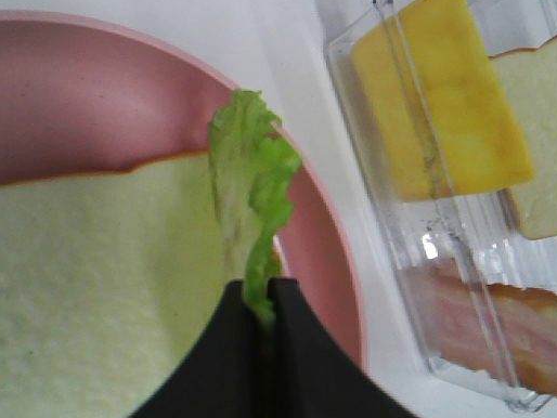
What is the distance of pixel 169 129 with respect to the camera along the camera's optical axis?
0.20m

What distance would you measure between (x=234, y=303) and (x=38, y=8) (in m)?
0.15

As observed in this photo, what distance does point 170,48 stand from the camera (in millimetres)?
179

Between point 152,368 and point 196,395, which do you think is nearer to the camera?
point 196,395

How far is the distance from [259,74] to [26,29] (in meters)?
0.11

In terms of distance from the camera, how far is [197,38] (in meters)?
0.23

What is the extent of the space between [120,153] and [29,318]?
0.219ft

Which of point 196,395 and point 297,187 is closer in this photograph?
point 196,395

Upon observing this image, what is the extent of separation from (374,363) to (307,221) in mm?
88

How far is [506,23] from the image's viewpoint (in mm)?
315

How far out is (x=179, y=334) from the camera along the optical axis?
17.5 centimetres

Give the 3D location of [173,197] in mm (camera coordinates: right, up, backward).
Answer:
(-35, 4, -178)

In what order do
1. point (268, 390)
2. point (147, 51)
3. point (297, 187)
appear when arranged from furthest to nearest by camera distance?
point (297, 187) > point (147, 51) > point (268, 390)

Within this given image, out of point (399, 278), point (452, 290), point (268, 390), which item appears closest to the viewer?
point (268, 390)

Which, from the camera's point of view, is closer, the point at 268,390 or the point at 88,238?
the point at 268,390

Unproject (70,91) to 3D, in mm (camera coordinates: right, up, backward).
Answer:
(-72, 41, -181)

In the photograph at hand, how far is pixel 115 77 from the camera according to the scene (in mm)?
184

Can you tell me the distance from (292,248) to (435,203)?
0.07 m

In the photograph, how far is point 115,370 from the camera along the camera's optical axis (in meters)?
0.16

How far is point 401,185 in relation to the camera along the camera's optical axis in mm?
250

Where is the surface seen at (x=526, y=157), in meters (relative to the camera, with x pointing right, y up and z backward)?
(0.090, 0.019, -0.199)

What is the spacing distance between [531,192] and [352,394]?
26.6 cm

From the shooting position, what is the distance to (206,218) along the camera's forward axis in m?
0.18
